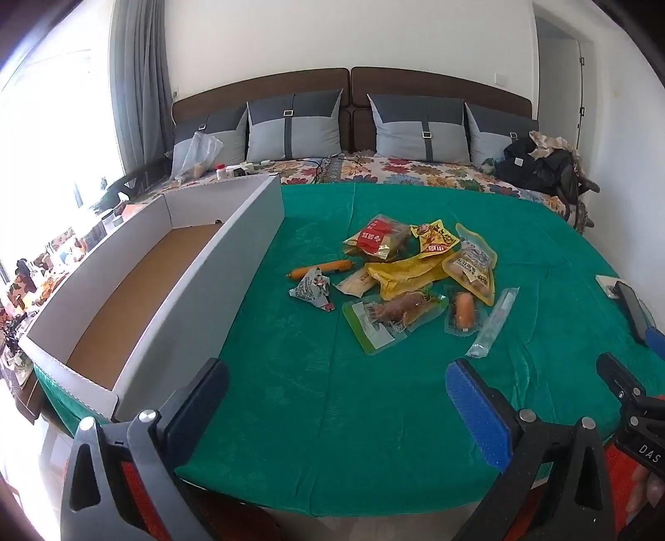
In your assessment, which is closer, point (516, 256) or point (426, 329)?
point (426, 329)

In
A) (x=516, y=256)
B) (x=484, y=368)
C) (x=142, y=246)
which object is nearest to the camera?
(x=484, y=368)

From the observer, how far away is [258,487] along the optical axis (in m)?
0.159

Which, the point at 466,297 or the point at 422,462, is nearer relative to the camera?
the point at 422,462

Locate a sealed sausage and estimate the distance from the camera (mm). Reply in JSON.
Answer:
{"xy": [464, 312], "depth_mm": 283}

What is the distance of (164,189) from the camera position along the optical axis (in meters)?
1.190

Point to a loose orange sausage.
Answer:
(322, 269)

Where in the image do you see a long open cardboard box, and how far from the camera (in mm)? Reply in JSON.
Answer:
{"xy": [249, 237], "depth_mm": 353}

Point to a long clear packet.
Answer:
(495, 323)

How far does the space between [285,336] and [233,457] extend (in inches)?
5.92

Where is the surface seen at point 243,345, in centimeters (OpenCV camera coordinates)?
(-10.8, 7.0, 28.0)

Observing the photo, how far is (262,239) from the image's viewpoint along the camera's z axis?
40.5 cm

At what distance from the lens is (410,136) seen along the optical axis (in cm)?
118.5

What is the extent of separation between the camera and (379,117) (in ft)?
3.927

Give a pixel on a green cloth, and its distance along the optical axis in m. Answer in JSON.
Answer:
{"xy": [333, 416], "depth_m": 0.214}

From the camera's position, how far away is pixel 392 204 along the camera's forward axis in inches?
22.44

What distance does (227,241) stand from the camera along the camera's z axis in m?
0.286

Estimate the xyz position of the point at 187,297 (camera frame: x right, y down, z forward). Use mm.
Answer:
(-138, 11, 209)

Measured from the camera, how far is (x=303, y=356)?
0.268 metres

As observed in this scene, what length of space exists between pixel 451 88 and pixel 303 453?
5.909 ft

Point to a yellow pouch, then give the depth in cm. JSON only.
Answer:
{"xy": [405, 275], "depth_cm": 33.4}

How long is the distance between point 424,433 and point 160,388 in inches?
9.05

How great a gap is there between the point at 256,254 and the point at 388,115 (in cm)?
126.7
